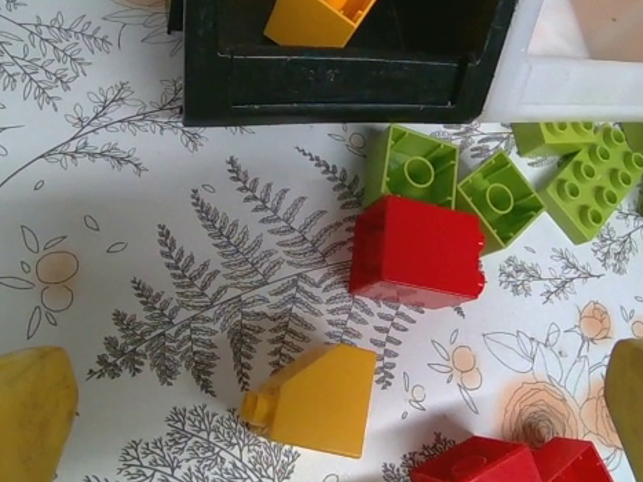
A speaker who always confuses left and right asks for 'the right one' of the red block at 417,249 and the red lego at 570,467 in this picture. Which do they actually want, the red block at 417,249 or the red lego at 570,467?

the red block

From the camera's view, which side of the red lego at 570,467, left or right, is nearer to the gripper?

left

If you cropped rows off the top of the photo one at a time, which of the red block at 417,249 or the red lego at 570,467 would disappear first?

the red block

